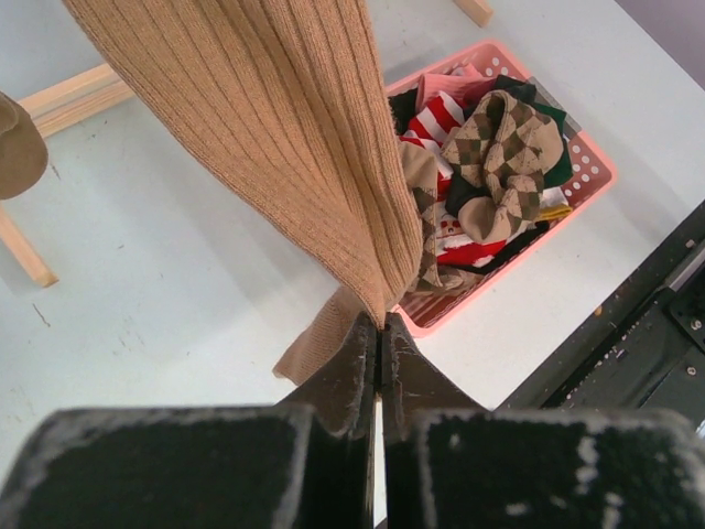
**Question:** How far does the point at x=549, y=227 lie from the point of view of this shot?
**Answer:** Roughly 445 mm.

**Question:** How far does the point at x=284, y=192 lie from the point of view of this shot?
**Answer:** Roughly 132 mm.

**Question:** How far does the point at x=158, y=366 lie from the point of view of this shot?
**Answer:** Roughly 415 mm.

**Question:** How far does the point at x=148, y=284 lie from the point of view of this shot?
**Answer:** Roughly 438 mm.

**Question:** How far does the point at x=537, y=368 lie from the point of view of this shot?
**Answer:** Roughly 473 mm.

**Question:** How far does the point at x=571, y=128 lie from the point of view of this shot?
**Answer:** Roughly 478 mm.

